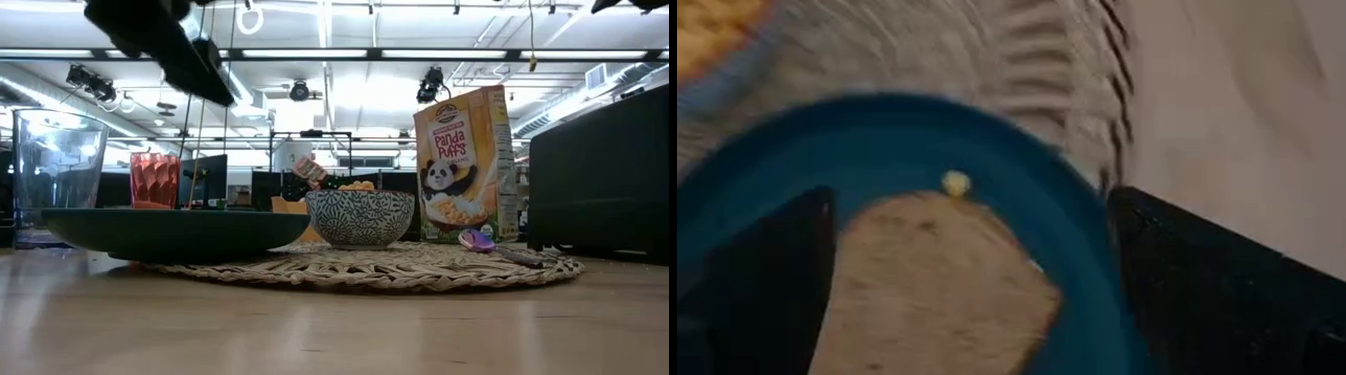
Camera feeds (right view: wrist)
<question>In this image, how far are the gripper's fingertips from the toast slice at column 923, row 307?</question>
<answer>~0.113 metres</answer>
